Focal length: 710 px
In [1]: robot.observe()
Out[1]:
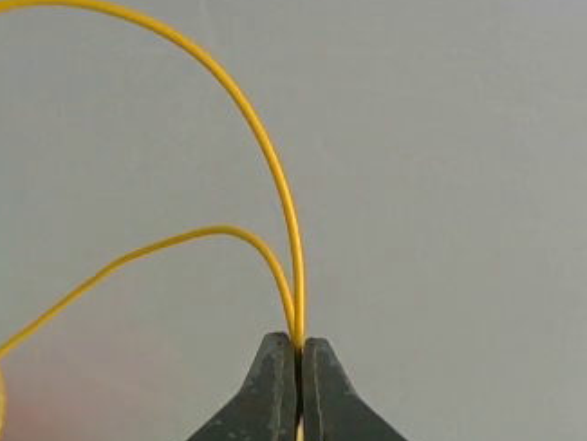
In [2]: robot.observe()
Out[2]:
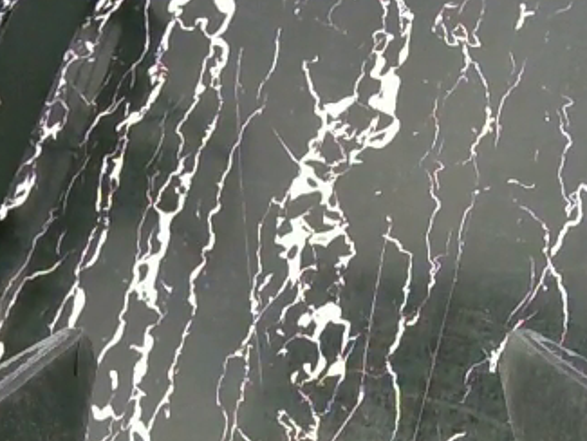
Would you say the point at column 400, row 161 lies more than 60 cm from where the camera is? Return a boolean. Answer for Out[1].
False
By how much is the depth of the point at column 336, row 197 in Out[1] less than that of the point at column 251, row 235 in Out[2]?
13.4 cm
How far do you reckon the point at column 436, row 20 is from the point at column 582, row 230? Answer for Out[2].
Approximately 15.8 cm
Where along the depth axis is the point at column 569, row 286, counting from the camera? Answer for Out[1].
Approximately 32.2 cm
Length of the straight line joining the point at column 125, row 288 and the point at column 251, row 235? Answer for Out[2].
Approximately 9.3 cm
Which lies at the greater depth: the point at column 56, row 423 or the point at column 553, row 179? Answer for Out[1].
The point at column 56, row 423
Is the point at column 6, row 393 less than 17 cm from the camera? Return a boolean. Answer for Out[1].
False
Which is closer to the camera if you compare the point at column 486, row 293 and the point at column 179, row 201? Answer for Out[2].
The point at column 486, row 293
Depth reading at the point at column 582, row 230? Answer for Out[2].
Approximately 32.5 cm
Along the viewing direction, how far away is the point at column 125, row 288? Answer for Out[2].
Approximately 44.6 cm
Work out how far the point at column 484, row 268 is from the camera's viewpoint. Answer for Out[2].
Approximately 33.9 cm
